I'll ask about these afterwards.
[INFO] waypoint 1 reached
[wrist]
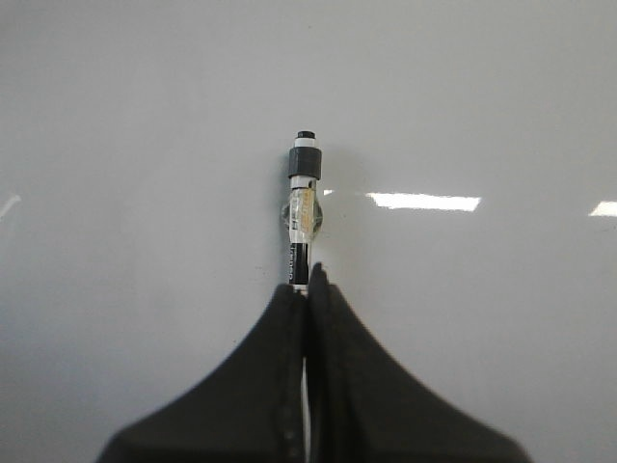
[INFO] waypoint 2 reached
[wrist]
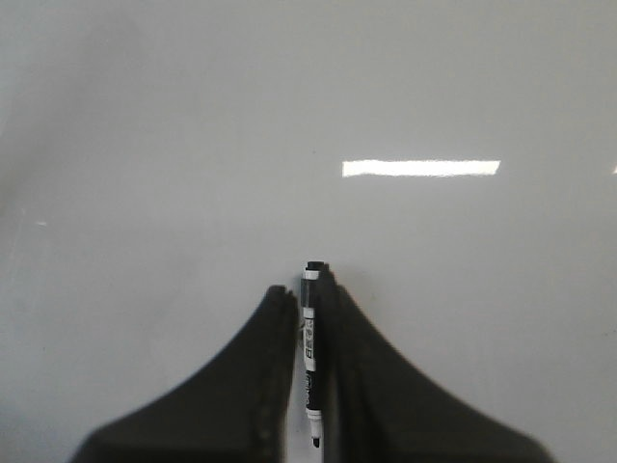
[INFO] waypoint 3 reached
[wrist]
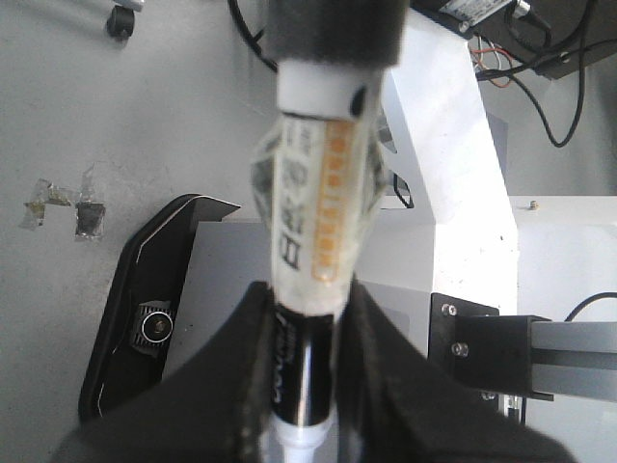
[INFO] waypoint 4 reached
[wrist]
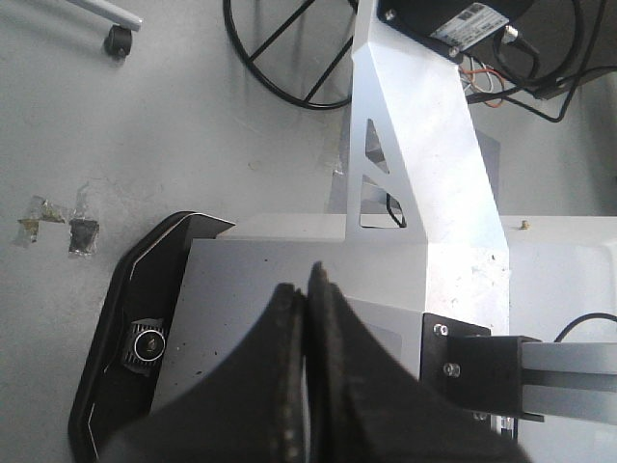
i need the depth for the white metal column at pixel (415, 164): Roughly 18 in.
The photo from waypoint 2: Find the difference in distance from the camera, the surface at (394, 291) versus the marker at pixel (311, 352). Roughly 10 in.
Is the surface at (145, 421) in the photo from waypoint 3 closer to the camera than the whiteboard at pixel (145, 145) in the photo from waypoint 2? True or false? True.
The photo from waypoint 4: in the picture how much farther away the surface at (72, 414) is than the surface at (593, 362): Roughly 21 in.
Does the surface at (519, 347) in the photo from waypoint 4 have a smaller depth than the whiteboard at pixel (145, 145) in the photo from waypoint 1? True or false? True.
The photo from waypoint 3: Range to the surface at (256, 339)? Roughly 4 in.
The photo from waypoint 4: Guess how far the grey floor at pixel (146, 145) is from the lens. Roughly 40 in.
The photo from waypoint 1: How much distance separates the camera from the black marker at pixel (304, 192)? Roughly 13 in.
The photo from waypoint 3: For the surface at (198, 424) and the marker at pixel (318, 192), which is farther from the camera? The marker at pixel (318, 192).
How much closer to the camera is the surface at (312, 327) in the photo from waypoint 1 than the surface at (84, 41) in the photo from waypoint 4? 35 in.
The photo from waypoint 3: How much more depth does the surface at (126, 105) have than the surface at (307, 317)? Roughly 35 in.
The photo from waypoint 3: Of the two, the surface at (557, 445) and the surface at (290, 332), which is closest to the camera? The surface at (557, 445).
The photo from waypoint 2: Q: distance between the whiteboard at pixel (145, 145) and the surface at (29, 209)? Roughly 4 in.
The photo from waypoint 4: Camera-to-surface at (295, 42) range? Roughly 51 in.
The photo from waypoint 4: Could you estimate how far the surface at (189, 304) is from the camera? Roughly 29 in.
